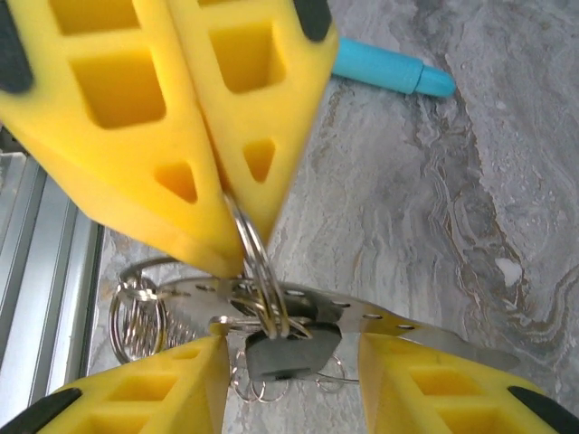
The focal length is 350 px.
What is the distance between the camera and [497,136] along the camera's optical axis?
32.3 centimetres

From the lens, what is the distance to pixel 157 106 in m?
0.06

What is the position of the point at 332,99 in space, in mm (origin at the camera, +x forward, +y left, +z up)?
(339, -40, 114)

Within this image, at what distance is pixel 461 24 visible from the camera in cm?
41.1

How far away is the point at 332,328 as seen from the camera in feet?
0.28

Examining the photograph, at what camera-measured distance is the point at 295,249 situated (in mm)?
259

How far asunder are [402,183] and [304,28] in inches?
9.84

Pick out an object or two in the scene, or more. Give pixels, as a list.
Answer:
- keyring (259, 257)

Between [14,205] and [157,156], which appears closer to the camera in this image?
[157,156]

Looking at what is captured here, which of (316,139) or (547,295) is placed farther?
(316,139)

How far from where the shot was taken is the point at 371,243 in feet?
0.86

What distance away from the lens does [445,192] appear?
290 mm

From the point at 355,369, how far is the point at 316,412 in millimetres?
35

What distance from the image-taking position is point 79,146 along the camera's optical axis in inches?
1.81

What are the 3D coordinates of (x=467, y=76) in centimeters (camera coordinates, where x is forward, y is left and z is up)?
(36.4, -18.3, 14.7)

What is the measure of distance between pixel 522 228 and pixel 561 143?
11.2cm

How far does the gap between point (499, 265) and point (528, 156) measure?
12.0 centimetres

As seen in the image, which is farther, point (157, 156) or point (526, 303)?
point (526, 303)
